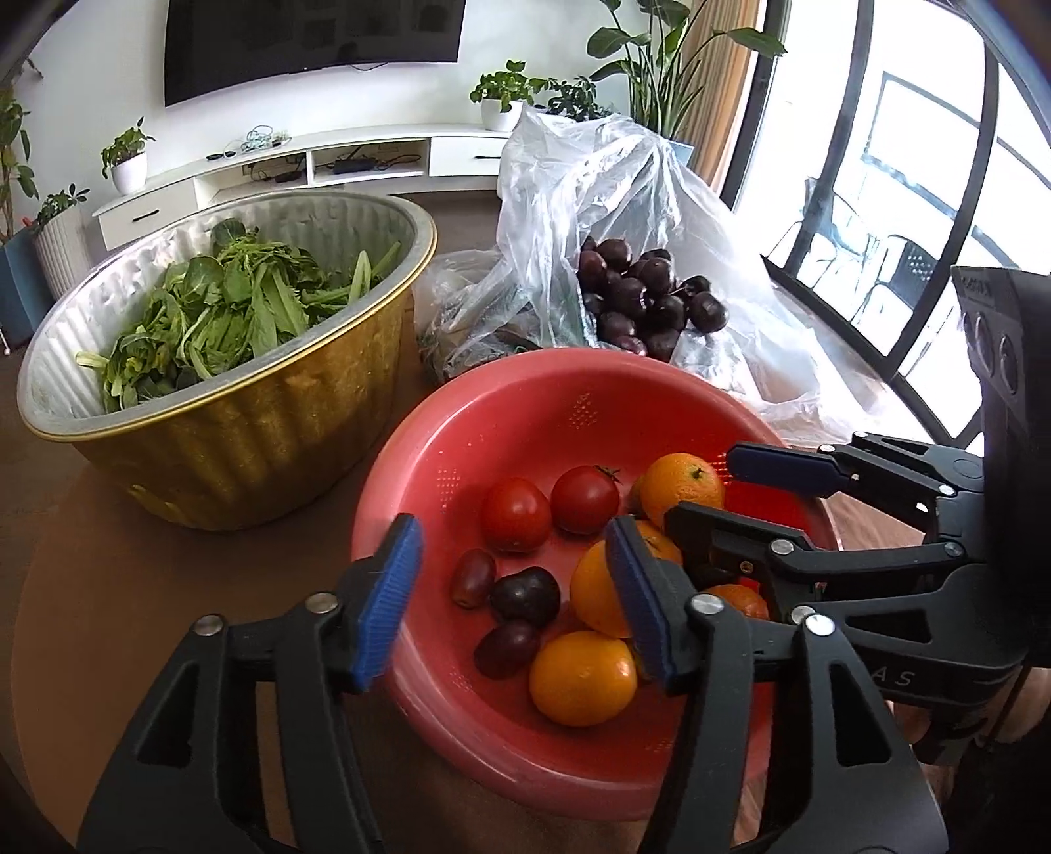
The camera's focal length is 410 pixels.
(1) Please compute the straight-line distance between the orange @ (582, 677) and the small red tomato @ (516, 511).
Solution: About 2.9 in.
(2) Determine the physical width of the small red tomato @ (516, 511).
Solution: About 1.2 in.
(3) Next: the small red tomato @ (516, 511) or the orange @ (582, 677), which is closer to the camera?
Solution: The orange.
